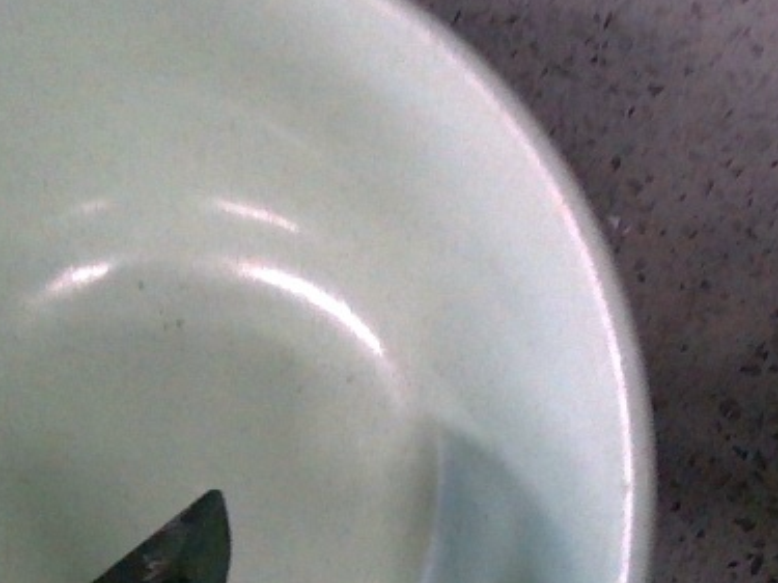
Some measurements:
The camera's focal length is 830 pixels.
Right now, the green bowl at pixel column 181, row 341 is 6.8 centimeters from the gripper tips.
